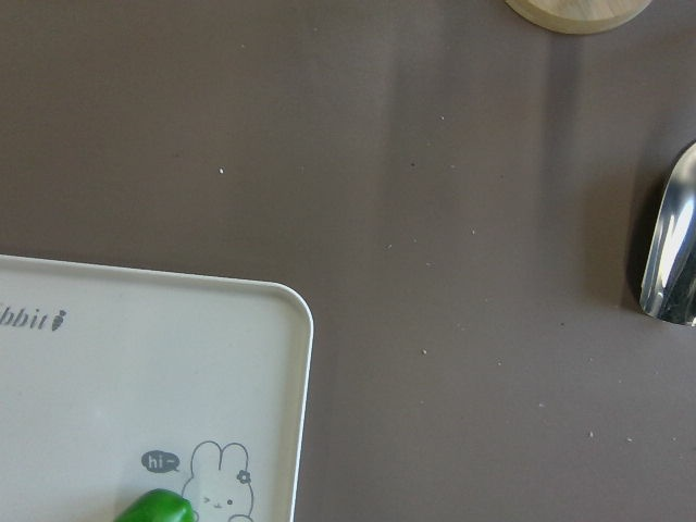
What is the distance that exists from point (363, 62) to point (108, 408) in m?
0.332

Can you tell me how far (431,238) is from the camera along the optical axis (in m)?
0.389

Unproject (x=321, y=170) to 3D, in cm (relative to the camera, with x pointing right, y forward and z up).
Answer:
(-2.2, 39.4, 7.0)

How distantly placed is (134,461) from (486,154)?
1.167 ft

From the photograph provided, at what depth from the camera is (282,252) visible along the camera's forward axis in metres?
0.389

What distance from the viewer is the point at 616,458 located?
1.233 ft

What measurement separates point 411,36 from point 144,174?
0.238 metres

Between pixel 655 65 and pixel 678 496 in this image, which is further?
pixel 655 65

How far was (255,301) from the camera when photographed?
0.383m

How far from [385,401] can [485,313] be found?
0.101 meters

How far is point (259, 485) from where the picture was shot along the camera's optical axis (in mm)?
373

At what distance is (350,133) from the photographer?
396mm

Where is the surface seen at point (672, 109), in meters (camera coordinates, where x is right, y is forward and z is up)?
(0.256, 0.396, 0.119)

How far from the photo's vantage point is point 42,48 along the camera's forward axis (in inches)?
15.80

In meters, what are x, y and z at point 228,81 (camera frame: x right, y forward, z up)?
(-0.096, 0.399, 0.142)

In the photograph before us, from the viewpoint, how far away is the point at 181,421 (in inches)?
14.84

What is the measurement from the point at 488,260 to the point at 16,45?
1.355 ft

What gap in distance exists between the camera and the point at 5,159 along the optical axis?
39.4cm

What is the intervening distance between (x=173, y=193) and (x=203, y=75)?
0.319ft
